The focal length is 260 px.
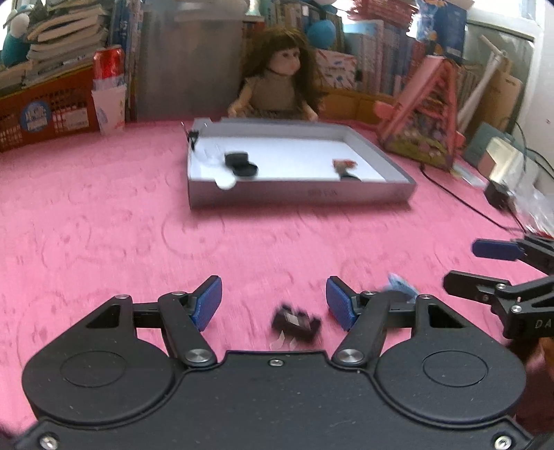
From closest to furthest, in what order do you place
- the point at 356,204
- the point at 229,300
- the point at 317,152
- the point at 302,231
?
the point at 229,300
the point at 302,231
the point at 356,204
the point at 317,152

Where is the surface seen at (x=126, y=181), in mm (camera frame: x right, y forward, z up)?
(-196, 296, 48)

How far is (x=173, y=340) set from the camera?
2.56 inches

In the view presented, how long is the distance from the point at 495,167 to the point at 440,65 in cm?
34.9

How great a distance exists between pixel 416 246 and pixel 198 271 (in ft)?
0.780

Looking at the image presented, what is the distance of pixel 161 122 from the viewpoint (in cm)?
49.3

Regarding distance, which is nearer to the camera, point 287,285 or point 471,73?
point 287,285

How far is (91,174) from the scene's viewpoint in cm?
30.1

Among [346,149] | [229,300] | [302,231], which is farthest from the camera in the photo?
[346,149]

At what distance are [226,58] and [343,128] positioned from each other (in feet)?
0.987

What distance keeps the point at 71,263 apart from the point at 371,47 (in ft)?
2.500

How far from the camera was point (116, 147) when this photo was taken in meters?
0.380

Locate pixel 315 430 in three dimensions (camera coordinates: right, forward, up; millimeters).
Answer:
(8, 37, -41)

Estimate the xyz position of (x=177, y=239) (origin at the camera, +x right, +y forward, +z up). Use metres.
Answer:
(-0.093, 0.230, -0.020)

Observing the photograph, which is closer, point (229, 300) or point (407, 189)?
point (229, 300)

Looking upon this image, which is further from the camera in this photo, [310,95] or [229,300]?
[310,95]

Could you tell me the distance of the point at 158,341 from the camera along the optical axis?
0.147 m

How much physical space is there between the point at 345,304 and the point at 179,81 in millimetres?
561

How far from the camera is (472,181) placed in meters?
0.492

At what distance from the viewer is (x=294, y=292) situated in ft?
0.662

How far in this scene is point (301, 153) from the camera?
16.83 inches

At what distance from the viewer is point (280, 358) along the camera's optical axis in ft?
0.197

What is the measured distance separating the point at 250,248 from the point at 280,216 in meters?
0.059
